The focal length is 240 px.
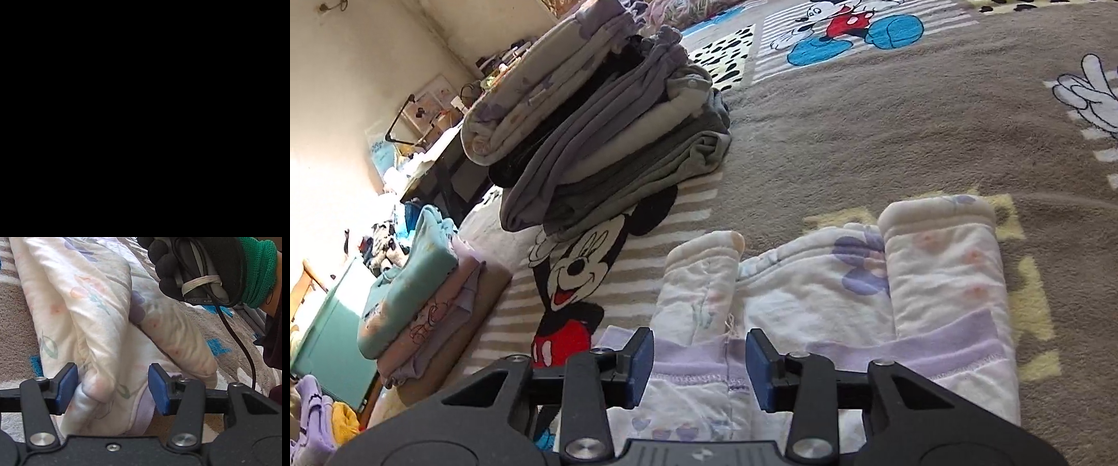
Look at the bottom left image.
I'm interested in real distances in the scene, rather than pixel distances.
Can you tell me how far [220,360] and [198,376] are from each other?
13.5 cm

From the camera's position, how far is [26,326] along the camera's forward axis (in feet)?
0.576

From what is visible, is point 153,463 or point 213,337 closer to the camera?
point 153,463

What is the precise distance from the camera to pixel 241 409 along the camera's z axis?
7.9cm

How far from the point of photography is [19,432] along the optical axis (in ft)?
0.404

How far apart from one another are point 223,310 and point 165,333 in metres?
0.386

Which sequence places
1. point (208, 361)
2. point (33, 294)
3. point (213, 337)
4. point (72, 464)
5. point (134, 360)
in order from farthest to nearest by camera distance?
point (213, 337) > point (208, 361) > point (134, 360) > point (33, 294) > point (72, 464)

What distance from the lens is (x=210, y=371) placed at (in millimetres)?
254

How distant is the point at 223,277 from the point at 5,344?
18.9 centimetres

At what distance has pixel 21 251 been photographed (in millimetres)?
192

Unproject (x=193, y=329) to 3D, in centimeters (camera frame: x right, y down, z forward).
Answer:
(5.9, -2.4, 26.3)

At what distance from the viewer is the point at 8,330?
0.160 meters

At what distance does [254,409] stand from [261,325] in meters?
0.653

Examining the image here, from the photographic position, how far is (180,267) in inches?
8.27

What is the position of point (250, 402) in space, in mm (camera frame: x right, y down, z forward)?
(43, 21, 87)

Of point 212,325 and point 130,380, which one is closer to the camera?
point 130,380

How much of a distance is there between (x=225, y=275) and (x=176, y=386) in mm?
136

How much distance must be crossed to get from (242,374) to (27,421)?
39.5 centimetres

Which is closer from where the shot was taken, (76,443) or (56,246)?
(76,443)

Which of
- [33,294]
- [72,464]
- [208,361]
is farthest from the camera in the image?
[208,361]

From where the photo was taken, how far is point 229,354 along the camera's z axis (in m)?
0.413

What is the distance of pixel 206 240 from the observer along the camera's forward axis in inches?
7.45

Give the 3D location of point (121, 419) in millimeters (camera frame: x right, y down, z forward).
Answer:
(-13, 47, 161)
